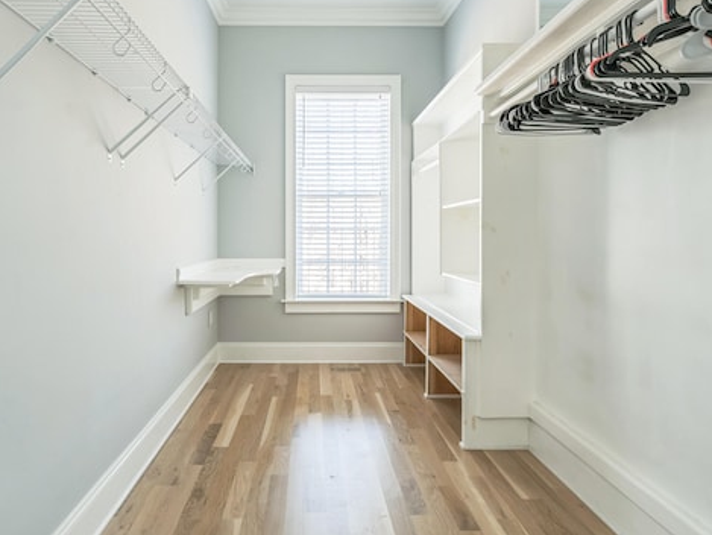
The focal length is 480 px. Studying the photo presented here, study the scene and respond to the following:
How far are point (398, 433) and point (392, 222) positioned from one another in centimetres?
183

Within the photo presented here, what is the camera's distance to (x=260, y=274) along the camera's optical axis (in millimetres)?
3117

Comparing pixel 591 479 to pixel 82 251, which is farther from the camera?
pixel 591 479

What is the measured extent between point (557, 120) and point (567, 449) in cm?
130

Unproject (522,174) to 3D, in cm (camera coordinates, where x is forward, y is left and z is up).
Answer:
(235, -78, 44)

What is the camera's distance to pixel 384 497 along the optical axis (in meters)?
1.92

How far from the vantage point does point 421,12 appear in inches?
149

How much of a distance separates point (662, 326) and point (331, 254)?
8.64ft

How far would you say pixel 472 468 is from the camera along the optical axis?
2.19m

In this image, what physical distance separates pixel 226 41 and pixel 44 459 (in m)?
3.37

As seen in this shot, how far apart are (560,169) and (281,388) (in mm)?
2139

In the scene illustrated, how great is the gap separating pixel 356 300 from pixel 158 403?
1922mm

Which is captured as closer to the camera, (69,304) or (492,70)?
(69,304)

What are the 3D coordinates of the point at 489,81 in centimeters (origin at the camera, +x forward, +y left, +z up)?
(217, -58, 82)

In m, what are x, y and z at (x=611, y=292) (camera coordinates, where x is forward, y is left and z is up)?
(1.84, -0.91, -0.09)

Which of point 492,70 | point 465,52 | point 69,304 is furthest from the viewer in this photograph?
point 465,52

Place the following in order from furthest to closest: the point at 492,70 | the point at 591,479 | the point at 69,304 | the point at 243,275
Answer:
1. the point at 243,275
2. the point at 492,70
3. the point at 591,479
4. the point at 69,304

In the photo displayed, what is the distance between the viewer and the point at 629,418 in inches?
68.0

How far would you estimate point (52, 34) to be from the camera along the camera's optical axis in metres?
1.28

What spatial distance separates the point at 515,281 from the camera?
2358 millimetres

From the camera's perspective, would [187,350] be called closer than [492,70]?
No

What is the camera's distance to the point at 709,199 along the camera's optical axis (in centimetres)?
139

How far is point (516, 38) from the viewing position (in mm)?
2600
